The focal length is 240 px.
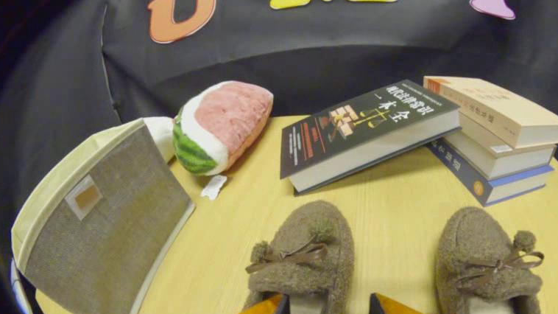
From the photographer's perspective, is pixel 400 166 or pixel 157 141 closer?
pixel 400 166

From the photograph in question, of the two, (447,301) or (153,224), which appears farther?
(153,224)

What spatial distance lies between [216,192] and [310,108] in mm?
447

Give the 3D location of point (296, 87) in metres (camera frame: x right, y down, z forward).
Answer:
(0.041, -0.237, 0.677)

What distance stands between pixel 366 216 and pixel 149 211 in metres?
0.280

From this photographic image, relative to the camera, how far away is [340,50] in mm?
584

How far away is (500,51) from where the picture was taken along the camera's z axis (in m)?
0.401

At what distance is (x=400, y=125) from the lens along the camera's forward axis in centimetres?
27.6

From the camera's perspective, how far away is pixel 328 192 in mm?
314

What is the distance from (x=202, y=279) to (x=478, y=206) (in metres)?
0.366

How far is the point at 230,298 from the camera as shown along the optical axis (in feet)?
0.660

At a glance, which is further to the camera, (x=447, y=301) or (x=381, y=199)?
(x=381, y=199)

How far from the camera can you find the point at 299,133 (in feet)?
1.343

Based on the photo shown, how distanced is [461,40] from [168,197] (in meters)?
0.805

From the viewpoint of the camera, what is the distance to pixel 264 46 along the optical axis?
0.631 metres

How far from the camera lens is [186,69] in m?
0.726

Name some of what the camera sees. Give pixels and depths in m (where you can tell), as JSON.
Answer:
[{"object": "table", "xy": [391, 211], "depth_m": 0.257}, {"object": "watermelon plush", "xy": [222, 126], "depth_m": 0.397}, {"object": "storage box", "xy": [97, 233]}]

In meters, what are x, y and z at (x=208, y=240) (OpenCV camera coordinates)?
(-0.098, 0.119, 0.285)
